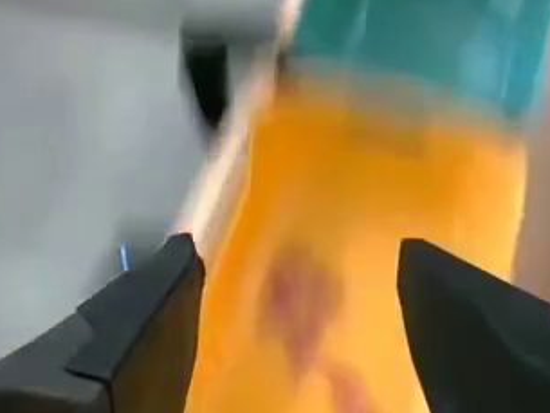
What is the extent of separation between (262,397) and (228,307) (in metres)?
0.051

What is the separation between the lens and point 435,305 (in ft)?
0.296

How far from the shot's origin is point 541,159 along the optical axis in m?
0.366

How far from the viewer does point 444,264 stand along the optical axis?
93mm

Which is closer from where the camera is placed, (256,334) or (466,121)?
(466,121)

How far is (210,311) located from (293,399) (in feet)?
0.214

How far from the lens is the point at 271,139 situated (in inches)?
12.70

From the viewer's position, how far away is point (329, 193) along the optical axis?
36.1 cm

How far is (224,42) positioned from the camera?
14.58 inches

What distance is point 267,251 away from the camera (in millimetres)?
347

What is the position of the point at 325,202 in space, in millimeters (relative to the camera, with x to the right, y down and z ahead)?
(30, -3, 360)

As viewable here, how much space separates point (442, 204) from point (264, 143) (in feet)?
0.360

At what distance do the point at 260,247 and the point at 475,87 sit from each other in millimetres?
179

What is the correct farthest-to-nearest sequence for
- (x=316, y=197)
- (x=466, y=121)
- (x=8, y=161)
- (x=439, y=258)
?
(x=8, y=161)
(x=316, y=197)
(x=466, y=121)
(x=439, y=258)

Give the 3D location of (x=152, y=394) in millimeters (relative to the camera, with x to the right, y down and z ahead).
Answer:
(-15, 23, 73)

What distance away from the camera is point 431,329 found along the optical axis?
9.2 cm

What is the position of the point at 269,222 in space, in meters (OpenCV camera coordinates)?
(-0.004, 0.009, 0.348)

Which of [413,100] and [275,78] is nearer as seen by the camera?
[413,100]

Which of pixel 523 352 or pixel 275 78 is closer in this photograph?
pixel 523 352

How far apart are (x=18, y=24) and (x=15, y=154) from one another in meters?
0.435

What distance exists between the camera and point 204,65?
390 mm

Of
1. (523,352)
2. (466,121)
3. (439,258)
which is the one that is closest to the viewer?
(523,352)
